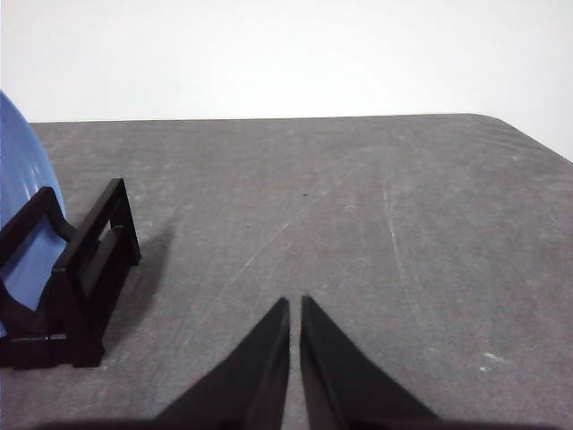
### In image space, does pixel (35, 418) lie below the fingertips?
yes

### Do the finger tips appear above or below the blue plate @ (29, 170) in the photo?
below

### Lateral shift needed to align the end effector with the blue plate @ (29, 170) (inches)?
left by 8.2 inches

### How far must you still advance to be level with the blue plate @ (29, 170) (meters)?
0.206 meters

